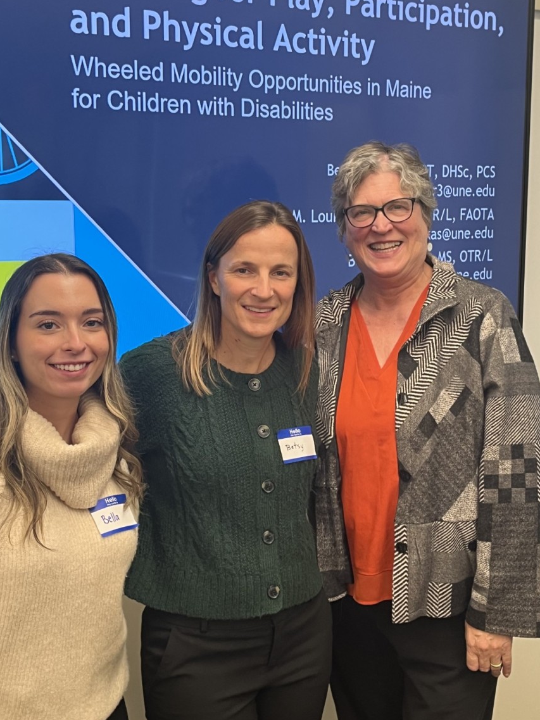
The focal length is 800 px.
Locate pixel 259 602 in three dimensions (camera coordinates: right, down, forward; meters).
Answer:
(-0.02, 0.48, 1.58)

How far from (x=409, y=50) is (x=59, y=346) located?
155cm

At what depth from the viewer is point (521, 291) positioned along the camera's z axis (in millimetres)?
2690

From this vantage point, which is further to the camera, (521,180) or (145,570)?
(521,180)

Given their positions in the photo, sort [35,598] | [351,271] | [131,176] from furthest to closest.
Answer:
[351,271] → [131,176] → [35,598]

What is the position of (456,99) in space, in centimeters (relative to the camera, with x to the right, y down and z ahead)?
(58, -81, 248)

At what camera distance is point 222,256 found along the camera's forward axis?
62.7 inches

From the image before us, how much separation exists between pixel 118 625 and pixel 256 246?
2.54ft

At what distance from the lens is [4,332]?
1.39 m

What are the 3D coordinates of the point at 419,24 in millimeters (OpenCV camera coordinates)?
(444, -998, 2378)

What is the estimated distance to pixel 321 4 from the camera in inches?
87.2

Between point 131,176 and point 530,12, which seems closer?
point 131,176

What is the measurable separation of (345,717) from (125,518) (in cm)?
95

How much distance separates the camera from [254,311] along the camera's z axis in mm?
1574

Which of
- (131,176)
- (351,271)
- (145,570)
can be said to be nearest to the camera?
(145,570)

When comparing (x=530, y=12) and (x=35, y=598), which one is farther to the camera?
(x=530, y=12)

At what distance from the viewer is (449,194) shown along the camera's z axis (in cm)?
252

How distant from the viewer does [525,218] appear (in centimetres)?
265

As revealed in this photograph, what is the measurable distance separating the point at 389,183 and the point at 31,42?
2.93 feet

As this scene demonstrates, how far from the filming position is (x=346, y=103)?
230 centimetres

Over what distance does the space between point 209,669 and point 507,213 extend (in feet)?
5.77

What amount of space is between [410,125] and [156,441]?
4.45 ft

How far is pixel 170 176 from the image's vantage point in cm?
206
